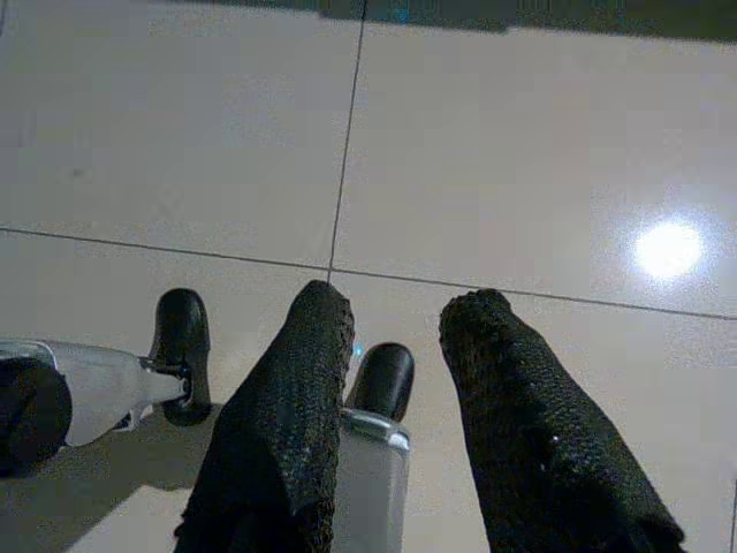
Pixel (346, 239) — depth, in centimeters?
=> From where the picture was taken, pixel (346, 239) is about 67.4 centimeters away.
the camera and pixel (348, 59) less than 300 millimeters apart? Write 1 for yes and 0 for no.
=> 0
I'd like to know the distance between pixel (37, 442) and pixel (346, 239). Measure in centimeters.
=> distance from pixel (37, 442) to pixel (346, 239) is roughly 43.5 centimeters
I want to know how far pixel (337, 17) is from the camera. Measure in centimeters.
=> The estimated depth of pixel (337, 17) from the camera is 69.1 centimeters.
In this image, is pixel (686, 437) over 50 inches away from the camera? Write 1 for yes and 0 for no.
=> 0
